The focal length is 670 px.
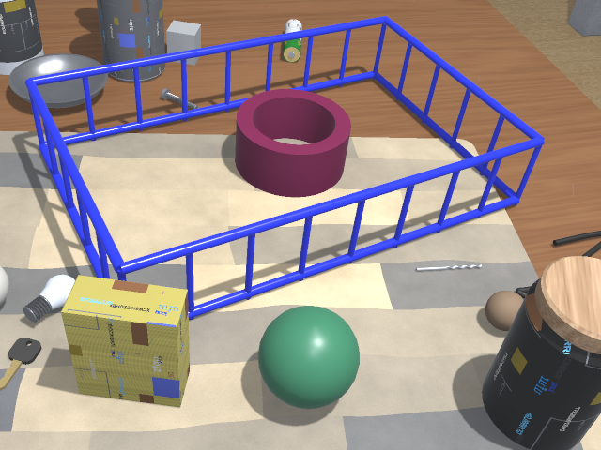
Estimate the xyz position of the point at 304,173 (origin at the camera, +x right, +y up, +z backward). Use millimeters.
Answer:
(4, 45, -589)

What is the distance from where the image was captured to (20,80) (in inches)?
26.91

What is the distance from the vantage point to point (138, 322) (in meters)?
0.382

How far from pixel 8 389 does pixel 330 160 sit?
312 mm

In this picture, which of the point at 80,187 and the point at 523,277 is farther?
the point at 523,277

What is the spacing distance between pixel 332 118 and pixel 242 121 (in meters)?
0.085

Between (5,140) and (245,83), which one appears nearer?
(5,140)

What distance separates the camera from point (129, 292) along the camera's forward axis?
397 millimetres

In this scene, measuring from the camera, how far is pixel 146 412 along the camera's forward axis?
17.12 inches

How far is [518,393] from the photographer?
16.34 inches

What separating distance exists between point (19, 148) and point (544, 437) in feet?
1.642

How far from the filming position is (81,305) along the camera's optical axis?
0.386 metres

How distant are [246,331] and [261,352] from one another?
6.5 cm

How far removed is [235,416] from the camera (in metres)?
0.439

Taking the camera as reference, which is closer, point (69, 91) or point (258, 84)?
point (69, 91)

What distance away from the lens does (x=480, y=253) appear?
1.887 ft

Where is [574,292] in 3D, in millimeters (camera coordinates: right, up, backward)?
(156, -39, -382)
